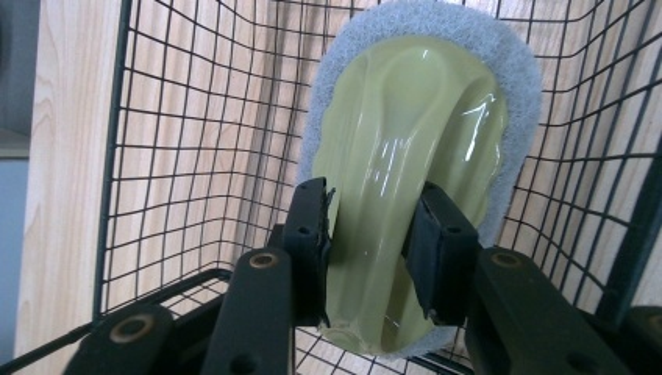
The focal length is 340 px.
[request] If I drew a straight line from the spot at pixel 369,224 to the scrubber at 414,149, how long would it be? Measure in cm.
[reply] approximately 2.2 cm
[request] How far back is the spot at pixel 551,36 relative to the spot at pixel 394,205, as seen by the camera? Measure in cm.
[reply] approximately 4.9 cm
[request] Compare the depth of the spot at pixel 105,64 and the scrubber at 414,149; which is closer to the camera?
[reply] the scrubber at 414,149
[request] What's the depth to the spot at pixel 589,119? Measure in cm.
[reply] approximately 13.1 cm
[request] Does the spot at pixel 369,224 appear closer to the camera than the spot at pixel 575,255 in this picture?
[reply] yes
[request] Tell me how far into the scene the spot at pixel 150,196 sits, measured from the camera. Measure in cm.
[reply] approximately 21.5 cm
